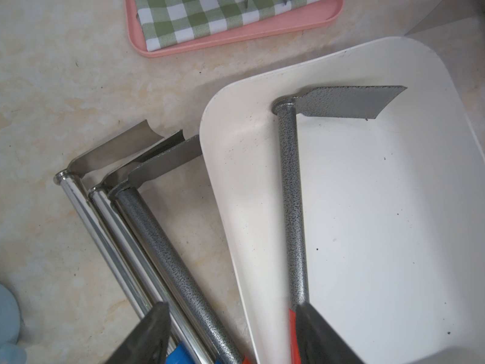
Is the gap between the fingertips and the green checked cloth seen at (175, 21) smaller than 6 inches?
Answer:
nope
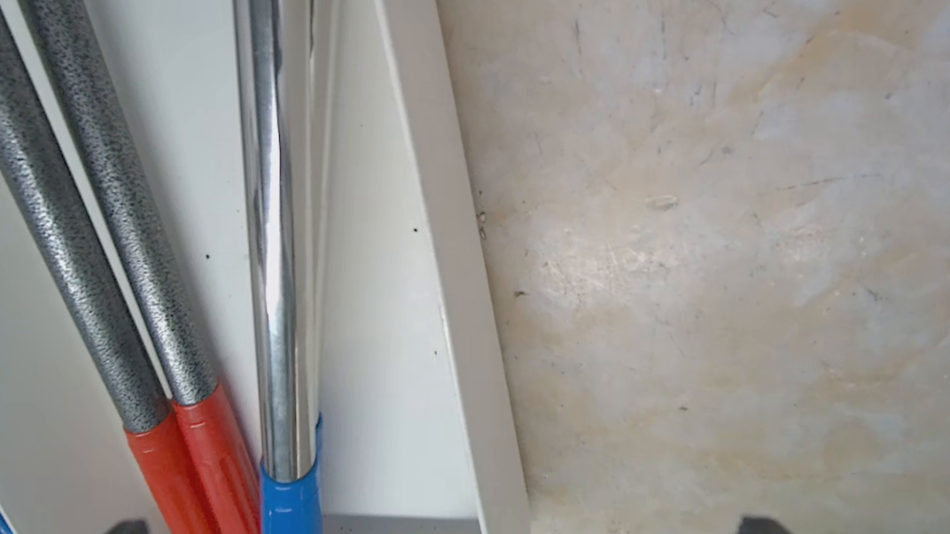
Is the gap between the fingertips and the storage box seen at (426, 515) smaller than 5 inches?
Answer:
nope
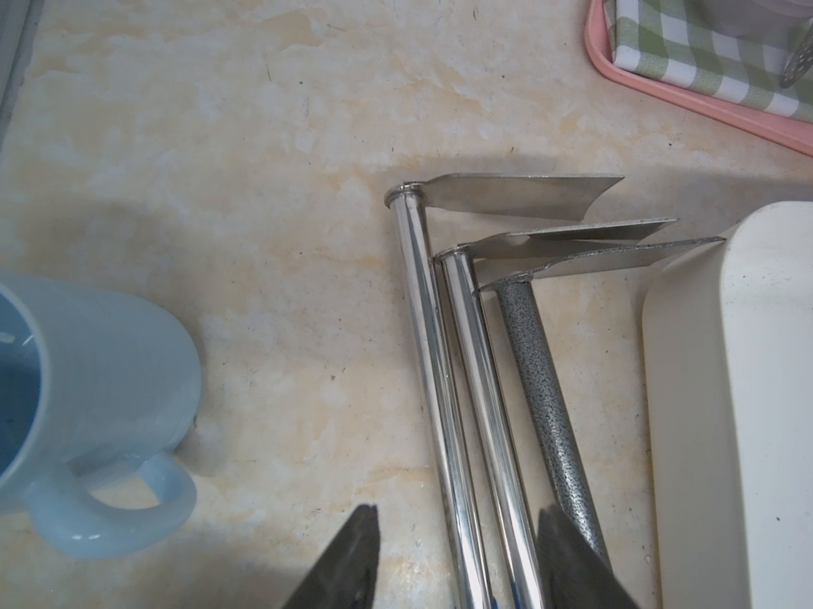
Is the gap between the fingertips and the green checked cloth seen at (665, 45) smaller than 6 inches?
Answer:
nope
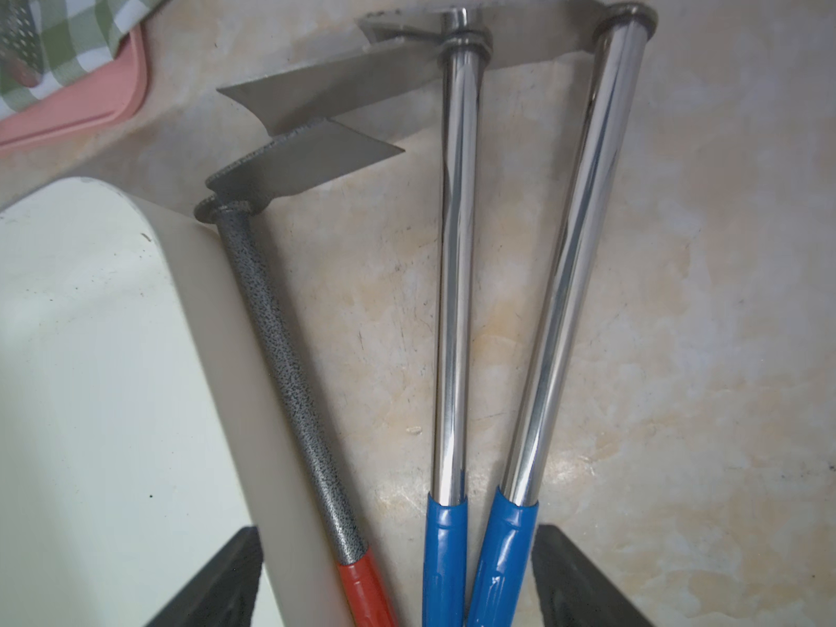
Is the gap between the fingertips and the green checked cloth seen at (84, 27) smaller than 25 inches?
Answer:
yep
